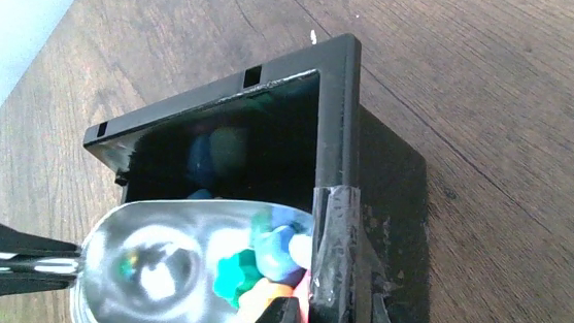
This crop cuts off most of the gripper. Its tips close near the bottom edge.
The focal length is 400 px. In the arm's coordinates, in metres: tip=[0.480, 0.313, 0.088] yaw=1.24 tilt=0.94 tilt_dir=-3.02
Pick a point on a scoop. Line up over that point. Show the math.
Scoop: pixel (145, 264)
Going straight down, the gripper lands at: (334, 319)
Gap right in the image ≈ -0.111 m
Gap up in the image ≈ 0.024 m
Image right, in the arm's axes = (cos(yaw), sin(yaw)) = (cos(1.24), sin(1.24)) = (0.325, 0.946)
Image up, in the arm's axes = (-sin(yaw), cos(yaw)) = (-0.946, 0.325)
Move = gap right · image right + gap up · image up = -0.111 · (0.325, 0.946) + 0.024 · (-0.946, 0.325) = (-0.059, -0.097) m
New position = tip + move = (0.480, 0.313) + (-0.059, -0.097) = (0.421, 0.216) m
Distance to move = √((-0.059)² + (-0.097)²) = 0.114 m
Lined up to begin with (within 0.02 m)? 0.114 ≥ 0.02, so no
